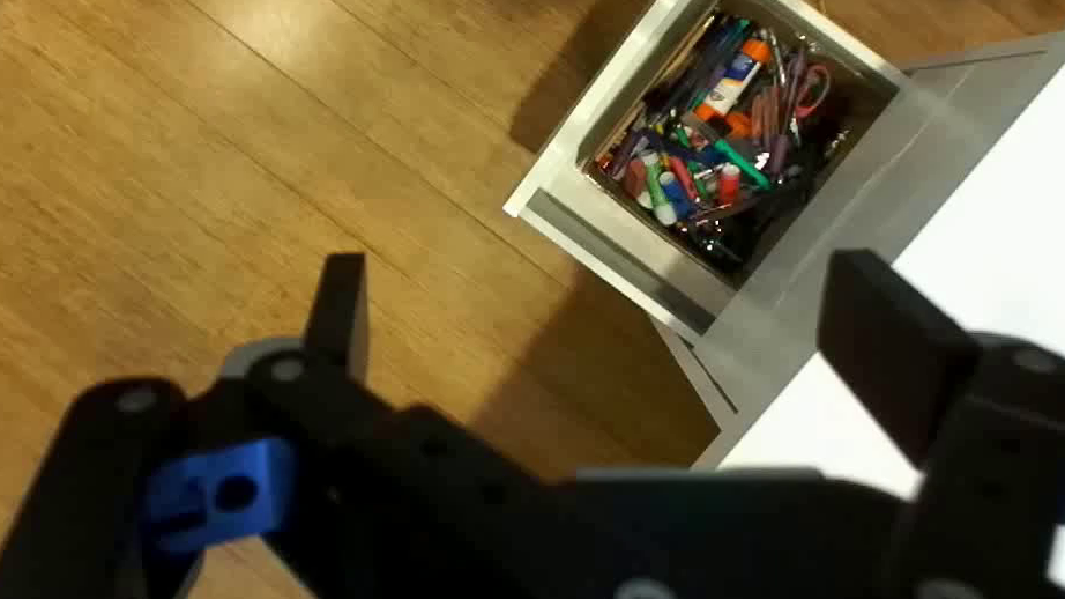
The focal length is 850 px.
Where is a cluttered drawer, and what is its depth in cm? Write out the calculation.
Position in the image: (723, 139)
Edges: (617, 288), (822, 15)
Size in the image = √((822 − 617)² + (288 − 15)²) = 341 px
True size ≈ 31.6 cm
Distance from the camera = focal length × true size ÷ size in the image = 850 × 31.6 ÷ 341 = 78.8 cm
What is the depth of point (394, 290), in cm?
128.0
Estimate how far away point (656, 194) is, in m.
0.87
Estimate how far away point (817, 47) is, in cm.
80.9
